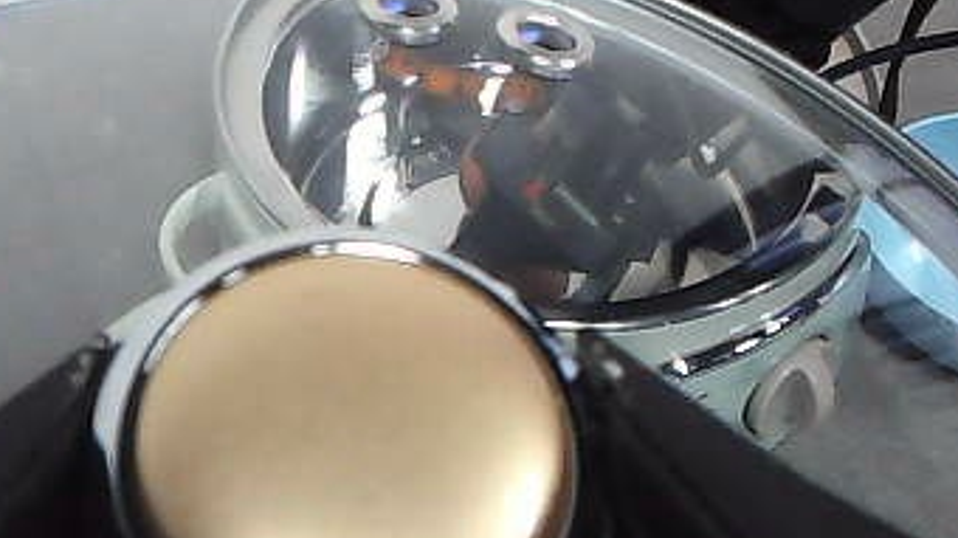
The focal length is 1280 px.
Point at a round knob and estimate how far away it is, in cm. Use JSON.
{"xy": [353, 443], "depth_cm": 10.5}
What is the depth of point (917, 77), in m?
0.64
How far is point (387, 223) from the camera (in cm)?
21.4
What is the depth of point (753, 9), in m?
0.38
